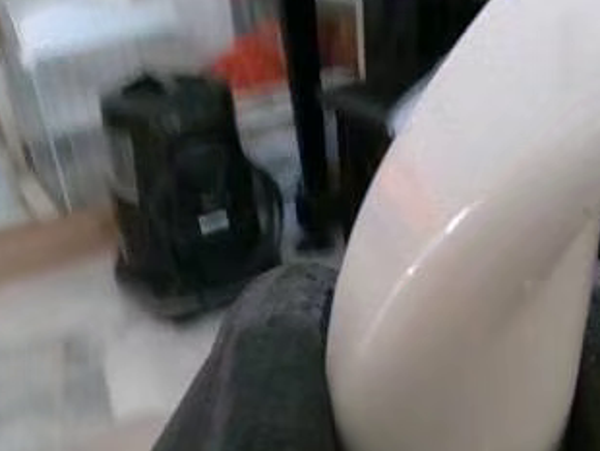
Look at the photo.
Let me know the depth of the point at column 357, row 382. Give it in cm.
6.1 centimeters
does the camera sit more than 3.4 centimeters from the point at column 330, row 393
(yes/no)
yes
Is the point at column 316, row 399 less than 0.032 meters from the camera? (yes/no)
no
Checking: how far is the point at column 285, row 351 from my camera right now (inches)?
2.7 inches
